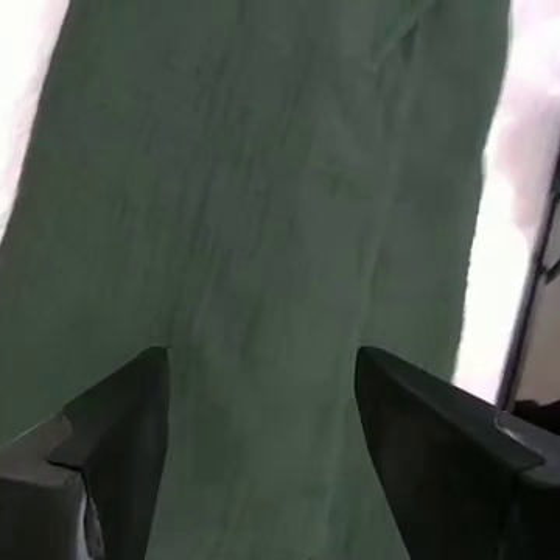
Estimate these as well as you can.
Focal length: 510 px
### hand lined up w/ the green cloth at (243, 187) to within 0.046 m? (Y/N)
Y.

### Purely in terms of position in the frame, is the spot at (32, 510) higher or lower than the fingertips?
Lower.

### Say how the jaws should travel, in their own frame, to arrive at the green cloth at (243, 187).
0.001 m right, 0.020 m up and 0.125 m forward.

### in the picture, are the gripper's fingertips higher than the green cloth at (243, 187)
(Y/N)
N.

